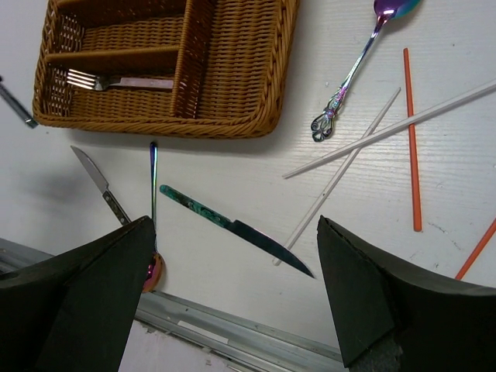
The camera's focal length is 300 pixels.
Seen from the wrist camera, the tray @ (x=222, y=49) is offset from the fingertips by 3.0 cm left.
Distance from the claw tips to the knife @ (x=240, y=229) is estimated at 22.1 cm.
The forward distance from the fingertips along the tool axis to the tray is 31.4 cm.
